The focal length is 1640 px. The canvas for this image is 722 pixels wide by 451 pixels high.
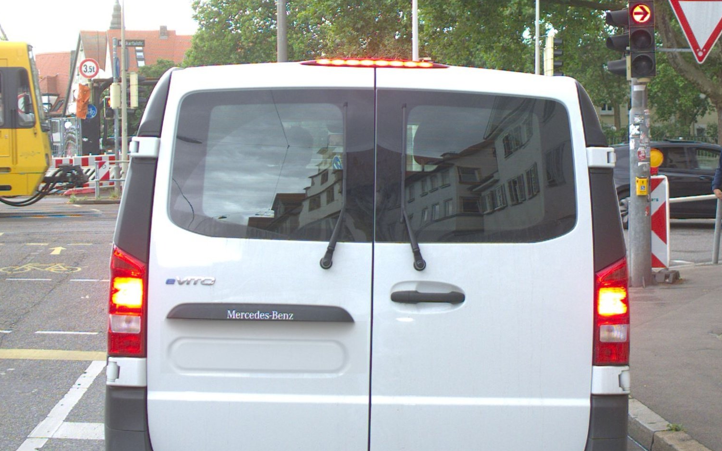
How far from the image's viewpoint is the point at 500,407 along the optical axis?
5.47 metres

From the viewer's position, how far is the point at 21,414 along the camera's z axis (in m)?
9.57

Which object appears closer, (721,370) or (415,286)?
(415,286)

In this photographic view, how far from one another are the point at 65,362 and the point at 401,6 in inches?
1477

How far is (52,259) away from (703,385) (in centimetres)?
1201

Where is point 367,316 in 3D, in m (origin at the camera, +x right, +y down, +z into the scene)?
(0.02, 0.30, 5.45)

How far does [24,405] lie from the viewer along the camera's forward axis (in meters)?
9.92

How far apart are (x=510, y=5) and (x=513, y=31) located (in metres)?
2.01

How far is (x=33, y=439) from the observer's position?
8.78m

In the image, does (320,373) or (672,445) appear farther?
(672,445)

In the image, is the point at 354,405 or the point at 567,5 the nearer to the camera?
the point at 354,405

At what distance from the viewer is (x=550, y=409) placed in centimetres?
548

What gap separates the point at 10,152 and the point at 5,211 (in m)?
2.53

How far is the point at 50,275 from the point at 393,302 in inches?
538

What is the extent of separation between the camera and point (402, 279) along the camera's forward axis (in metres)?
5.44

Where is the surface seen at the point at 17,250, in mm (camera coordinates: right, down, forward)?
(-4651, 343, 22185)

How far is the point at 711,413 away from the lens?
9.42 m

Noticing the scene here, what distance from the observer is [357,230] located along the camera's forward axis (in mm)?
5456

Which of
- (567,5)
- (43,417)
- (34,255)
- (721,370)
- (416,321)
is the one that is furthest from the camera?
(567,5)

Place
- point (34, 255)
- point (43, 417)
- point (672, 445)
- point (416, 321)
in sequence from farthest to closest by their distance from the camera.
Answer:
1. point (34, 255)
2. point (43, 417)
3. point (672, 445)
4. point (416, 321)

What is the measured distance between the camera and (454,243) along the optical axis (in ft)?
18.0

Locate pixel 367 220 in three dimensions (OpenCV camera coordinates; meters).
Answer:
(0.02, -0.02, 5.42)

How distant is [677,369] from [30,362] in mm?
4531
